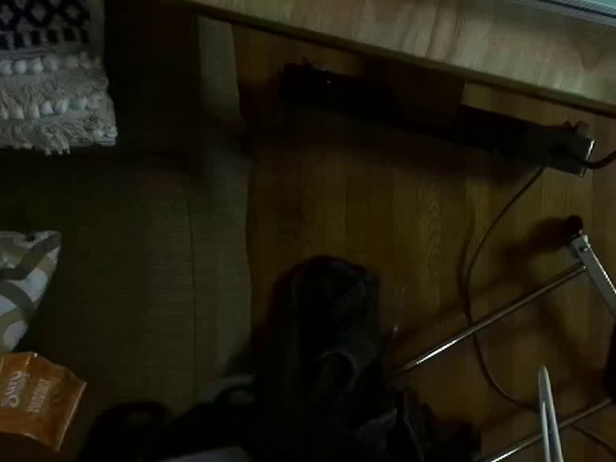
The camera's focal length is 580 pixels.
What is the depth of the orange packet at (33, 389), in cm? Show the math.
Physical size ≈ 13.0 cm
Edges: (15, 433), (46, 359)
Size in the image = √((46 - 15)² + (433 - 359)²) = 80 px
Depth = focal length · physical size / size in the image = 580 · 13.0 / 80 = 94.2 cm
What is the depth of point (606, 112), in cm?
54.6
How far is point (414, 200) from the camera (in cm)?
124.8
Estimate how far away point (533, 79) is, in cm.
52.8
